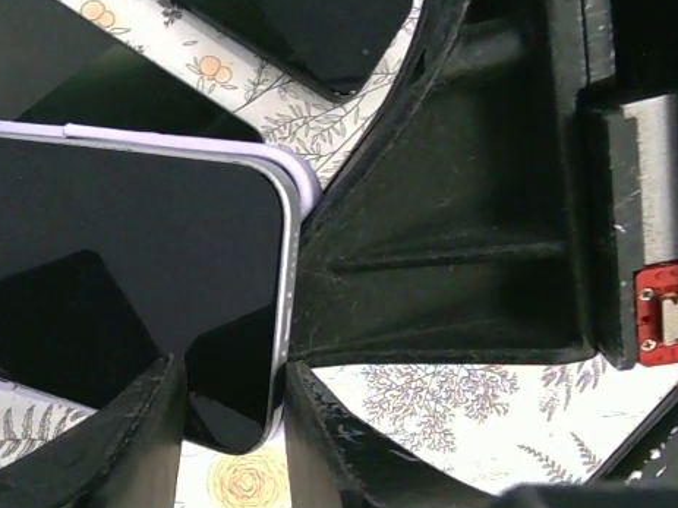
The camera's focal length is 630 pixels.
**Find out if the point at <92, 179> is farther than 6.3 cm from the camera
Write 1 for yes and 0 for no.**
1

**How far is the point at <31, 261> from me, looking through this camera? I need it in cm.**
Somewhere near 14.8 cm.

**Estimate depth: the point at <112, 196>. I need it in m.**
It's about 0.140 m away.

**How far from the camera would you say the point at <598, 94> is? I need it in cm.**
The point at <598, 94> sits about 11.8 cm away.

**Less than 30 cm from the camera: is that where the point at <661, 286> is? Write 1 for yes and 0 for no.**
1

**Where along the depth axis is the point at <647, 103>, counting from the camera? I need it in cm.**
About 11.1 cm.

